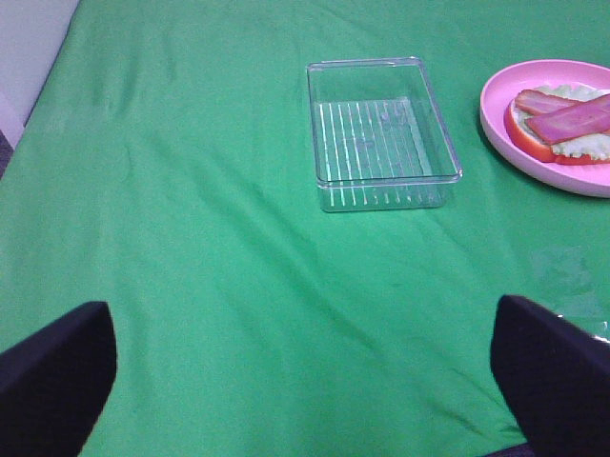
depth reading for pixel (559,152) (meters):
0.479
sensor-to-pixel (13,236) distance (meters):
0.447
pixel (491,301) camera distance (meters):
0.398
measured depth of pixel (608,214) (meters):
0.457
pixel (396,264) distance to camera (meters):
0.422
